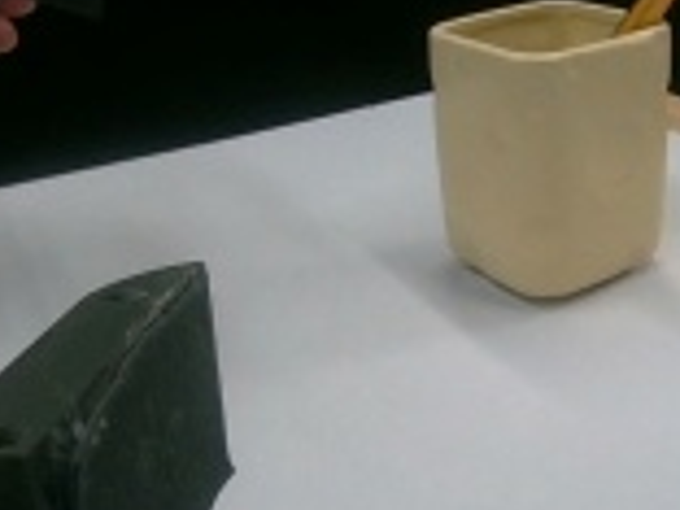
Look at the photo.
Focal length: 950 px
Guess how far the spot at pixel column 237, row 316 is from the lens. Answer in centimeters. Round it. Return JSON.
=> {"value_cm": 44}
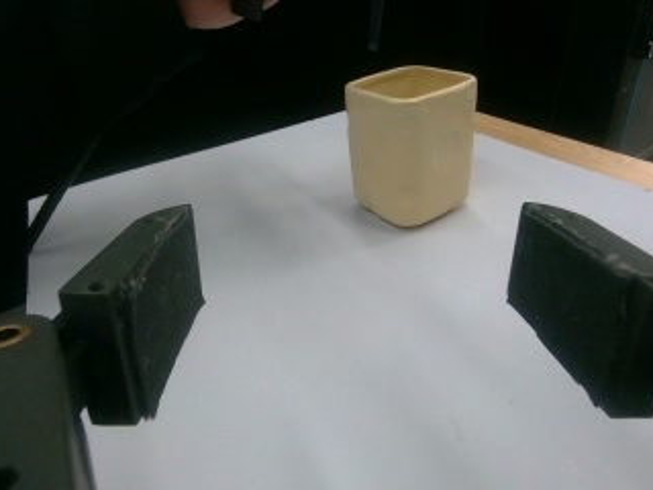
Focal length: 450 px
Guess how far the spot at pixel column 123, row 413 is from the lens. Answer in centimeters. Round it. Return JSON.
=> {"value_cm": 7}
